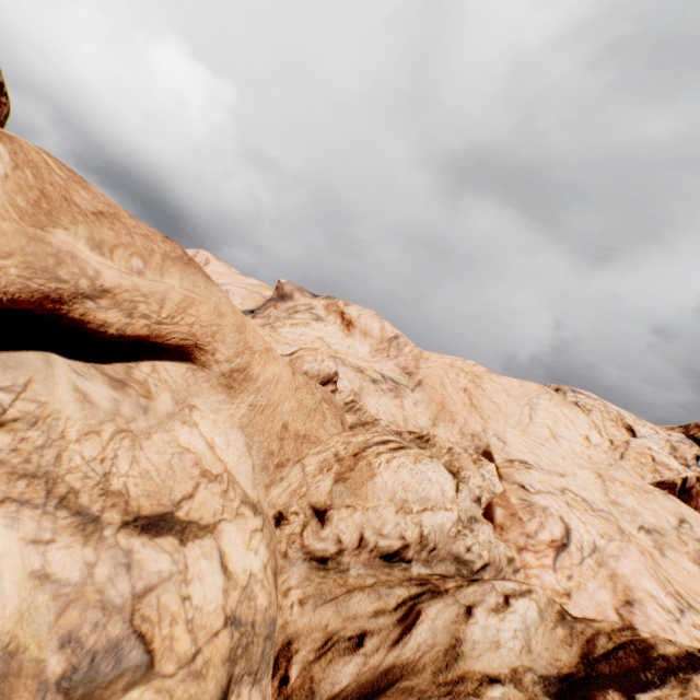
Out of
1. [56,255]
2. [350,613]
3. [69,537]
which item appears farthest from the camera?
[350,613]

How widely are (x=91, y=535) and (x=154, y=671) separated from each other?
2.14 m

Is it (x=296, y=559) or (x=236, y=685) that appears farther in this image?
(x=296, y=559)

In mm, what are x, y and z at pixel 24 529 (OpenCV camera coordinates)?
(-4434, 2452, 4770)

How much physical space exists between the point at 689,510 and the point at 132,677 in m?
23.2

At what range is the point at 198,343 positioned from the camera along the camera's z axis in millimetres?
8742

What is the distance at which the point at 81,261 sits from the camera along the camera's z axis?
6812 millimetres

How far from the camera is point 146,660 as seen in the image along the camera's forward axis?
5.01m

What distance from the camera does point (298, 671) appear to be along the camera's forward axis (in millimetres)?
6926

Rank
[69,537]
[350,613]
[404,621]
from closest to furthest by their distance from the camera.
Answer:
[69,537]
[404,621]
[350,613]

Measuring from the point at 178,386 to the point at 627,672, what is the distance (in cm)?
986

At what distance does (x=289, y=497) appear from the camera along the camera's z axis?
32.9 ft

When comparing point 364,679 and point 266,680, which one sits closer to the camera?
point 364,679

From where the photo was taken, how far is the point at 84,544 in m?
5.08

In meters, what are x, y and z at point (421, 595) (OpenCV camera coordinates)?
(1.53, 5.25, 7.49)

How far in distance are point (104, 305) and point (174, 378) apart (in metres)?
2.32

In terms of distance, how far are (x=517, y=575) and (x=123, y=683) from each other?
33.2ft

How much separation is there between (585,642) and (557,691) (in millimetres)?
1419

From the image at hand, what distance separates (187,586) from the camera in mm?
5590

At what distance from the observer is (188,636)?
17.9ft

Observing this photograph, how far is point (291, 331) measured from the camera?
95.5 ft

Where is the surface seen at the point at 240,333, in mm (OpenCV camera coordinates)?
(-3045, -470, 9695)
